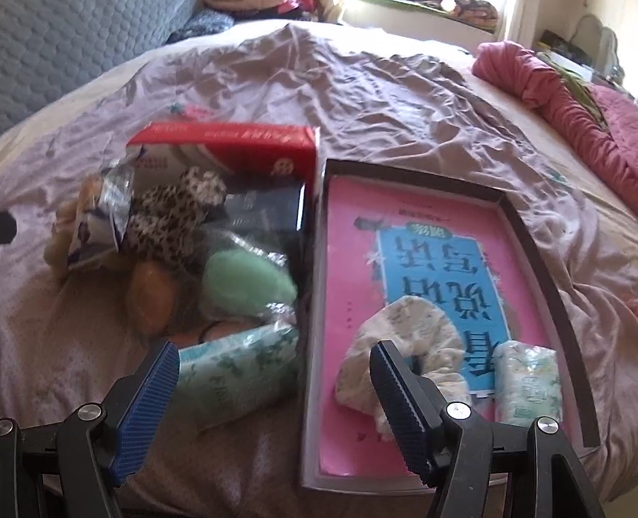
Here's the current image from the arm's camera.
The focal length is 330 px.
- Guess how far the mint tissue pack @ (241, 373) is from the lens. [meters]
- 0.158m
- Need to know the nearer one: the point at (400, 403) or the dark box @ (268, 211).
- The point at (400, 403)
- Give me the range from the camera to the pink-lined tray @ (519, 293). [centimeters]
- 27.8cm
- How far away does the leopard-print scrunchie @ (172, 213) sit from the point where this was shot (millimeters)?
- 202mm
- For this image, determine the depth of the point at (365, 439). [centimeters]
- 17.6cm
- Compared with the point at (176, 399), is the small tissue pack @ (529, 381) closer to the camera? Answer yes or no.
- No
